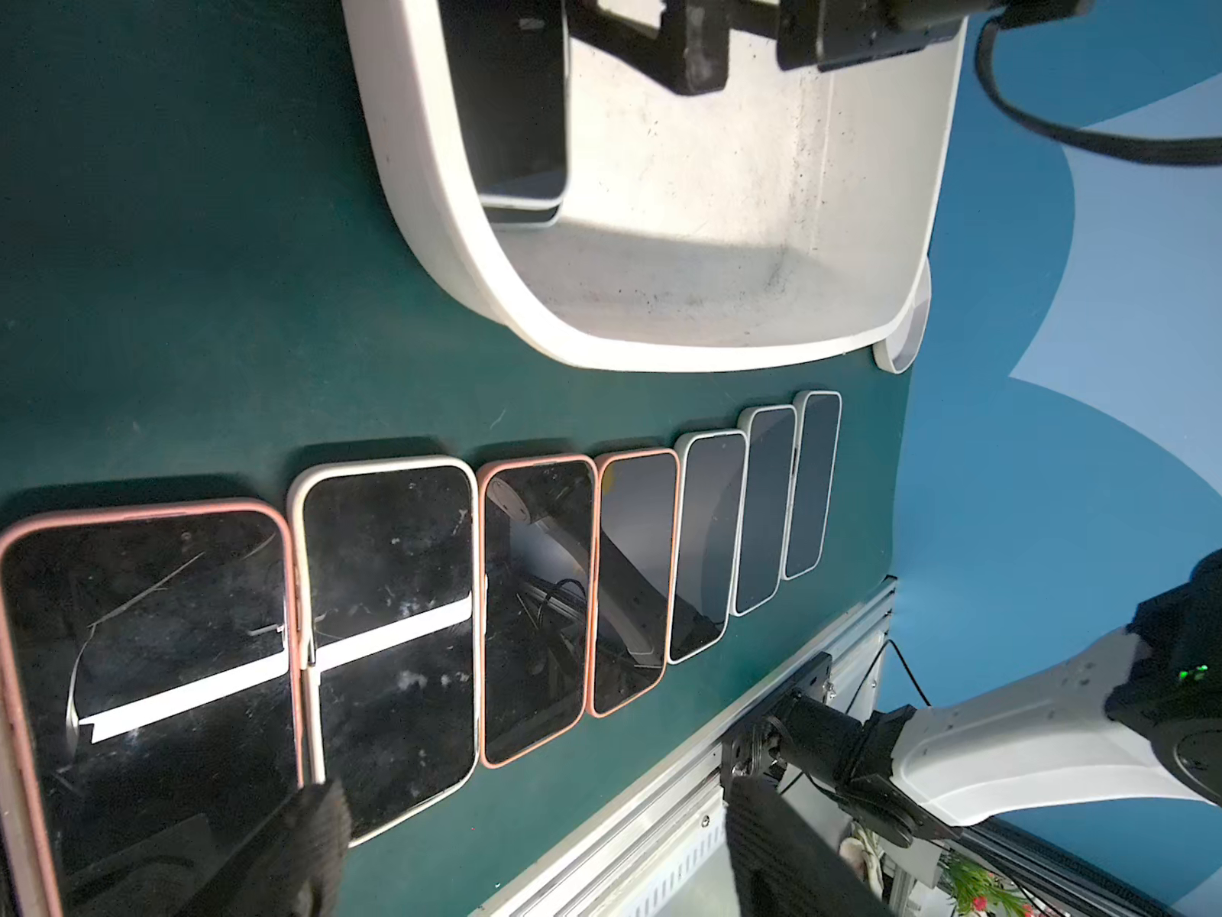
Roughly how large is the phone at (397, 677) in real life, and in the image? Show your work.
Actual size ≈ 15.5 cm
Opposite edges: (379, 461), (409, 816)
Size in pixels = √((409 − 379)² + (816 − 461)²) = 356 px
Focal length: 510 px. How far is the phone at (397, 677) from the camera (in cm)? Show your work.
Depth = focal length × actual size / size in pixels = 510 × 15.5 / 356 = 22.2 cm
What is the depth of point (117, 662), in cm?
15.7
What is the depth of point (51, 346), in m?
0.139
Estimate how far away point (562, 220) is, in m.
0.235
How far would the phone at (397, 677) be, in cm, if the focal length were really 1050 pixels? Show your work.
Depth = focal length × actual size / size in pixels = 1050 × 15.5 / 356 = 45.7 cm
